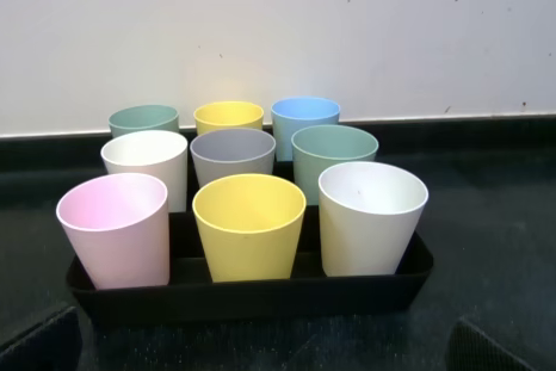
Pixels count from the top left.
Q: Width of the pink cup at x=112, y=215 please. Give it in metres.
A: 0.068 m
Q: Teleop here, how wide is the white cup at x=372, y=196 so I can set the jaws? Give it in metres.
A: 0.065 m
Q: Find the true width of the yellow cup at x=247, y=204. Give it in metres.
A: 0.066 m
